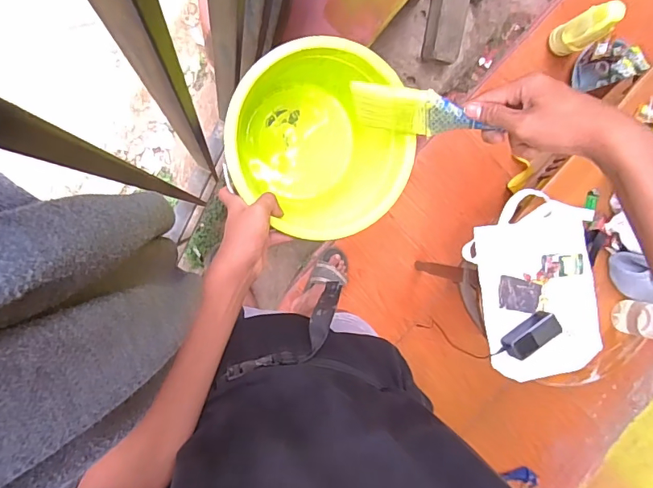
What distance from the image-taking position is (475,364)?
5.449ft

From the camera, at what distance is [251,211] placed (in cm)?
50.6

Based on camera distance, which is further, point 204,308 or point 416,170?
point 416,170

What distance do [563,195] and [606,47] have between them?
944 mm

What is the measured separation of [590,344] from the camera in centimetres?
120.7

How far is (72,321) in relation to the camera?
0.158m

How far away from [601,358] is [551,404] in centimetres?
59.3

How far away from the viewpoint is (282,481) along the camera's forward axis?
1.057 ft

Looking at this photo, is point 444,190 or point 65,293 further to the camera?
point 444,190

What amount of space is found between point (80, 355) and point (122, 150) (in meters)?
1.444

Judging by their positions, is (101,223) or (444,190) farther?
(444,190)

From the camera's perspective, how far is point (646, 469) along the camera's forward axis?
1823mm

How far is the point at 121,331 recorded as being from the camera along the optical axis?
8.08 inches

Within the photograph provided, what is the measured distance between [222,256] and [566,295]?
99.7 cm

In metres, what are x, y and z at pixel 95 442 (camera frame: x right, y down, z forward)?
(-0.102, 0.087, 0.198)

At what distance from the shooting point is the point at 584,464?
1882 millimetres

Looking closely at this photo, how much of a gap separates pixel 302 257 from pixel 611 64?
1313 millimetres

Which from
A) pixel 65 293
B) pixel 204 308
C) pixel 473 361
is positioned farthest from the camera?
pixel 473 361

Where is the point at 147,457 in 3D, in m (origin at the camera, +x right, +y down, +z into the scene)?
(-0.157, 0.186, 0.398)

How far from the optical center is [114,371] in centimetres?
19.2

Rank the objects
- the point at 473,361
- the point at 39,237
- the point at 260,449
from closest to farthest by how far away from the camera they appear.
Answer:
the point at 39,237 < the point at 260,449 < the point at 473,361

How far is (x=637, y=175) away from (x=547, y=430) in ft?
5.528

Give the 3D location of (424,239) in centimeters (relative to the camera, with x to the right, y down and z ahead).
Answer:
(36.9, -1.7, 180.2)
